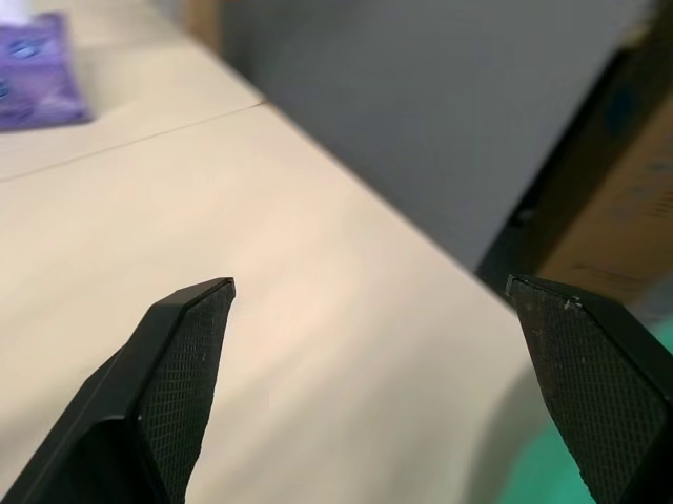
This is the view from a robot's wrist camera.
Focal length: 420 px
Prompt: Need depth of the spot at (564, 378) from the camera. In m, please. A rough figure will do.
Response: roughly 0.08 meters

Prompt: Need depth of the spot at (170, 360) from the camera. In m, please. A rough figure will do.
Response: roughly 0.07 meters

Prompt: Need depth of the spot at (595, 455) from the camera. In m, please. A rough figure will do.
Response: roughly 0.07 meters

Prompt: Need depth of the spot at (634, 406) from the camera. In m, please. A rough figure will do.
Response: roughly 0.06 meters

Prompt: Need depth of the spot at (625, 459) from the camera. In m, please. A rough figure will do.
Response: roughly 0.06 meters

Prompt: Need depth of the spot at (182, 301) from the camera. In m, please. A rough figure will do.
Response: roughly 0.08 meters

